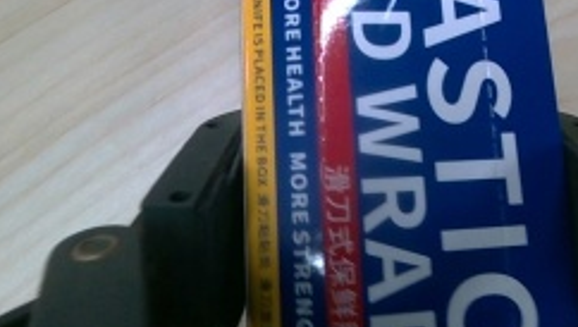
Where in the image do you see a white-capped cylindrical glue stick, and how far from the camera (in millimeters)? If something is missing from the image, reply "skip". skip
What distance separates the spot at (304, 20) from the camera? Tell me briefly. The camera is separated from the spot at (304, 20) by 87 mm.
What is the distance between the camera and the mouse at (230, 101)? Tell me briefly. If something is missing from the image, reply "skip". skip
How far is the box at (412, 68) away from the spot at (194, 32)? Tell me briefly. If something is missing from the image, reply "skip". The distance separating the box at (412, 68) and the spot at (194, 32) is roughly 70 mm.
